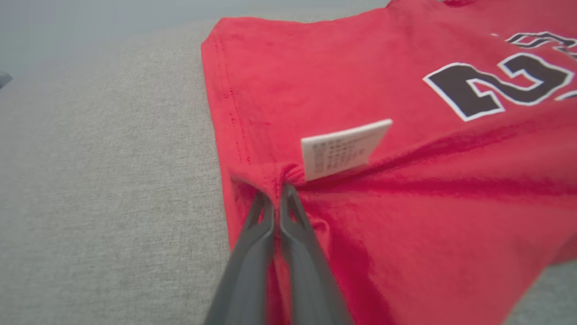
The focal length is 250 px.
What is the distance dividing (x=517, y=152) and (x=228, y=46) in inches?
7.55

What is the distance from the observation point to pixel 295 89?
0.536 feet

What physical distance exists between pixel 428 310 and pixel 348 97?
0.376 ft

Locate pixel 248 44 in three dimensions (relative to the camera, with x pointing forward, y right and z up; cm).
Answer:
(19.1, -3.2, 9.3)

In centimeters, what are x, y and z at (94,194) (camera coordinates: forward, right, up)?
(13.4, -10.9, -1.8)

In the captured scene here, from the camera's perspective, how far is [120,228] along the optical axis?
0.120 m

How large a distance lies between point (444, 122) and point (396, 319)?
0.101 meters

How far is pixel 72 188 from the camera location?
138 millimetres

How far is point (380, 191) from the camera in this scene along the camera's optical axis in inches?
4.63

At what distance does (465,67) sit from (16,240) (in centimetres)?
28.1

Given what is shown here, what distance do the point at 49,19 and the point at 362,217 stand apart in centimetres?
64.5

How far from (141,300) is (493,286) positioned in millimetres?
140

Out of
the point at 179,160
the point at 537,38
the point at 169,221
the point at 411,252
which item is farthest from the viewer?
the point at 537,38

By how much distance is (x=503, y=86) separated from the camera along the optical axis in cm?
14.8

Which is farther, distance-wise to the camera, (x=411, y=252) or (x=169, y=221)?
(x=169, y=221)

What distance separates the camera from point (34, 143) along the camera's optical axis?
0.555 ft

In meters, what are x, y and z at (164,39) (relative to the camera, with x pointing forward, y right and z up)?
(0.266, -0.139, 0.137)

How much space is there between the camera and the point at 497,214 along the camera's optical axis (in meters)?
0.106

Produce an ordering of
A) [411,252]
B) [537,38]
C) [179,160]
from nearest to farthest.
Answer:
[411,252] → [179,160] → [537,38]

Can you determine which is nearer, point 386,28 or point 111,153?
point 111,153

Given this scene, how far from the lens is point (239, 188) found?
119 mm

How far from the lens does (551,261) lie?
9.9 centimetres

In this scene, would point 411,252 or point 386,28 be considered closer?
point 411,252
